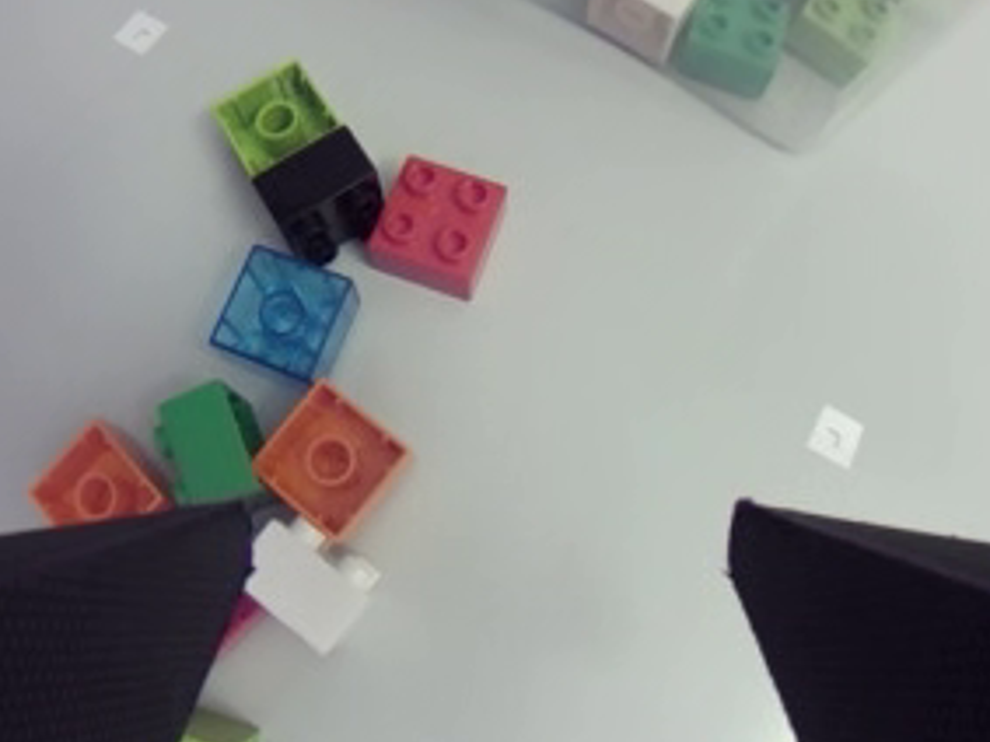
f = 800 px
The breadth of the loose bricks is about 1.3 in.
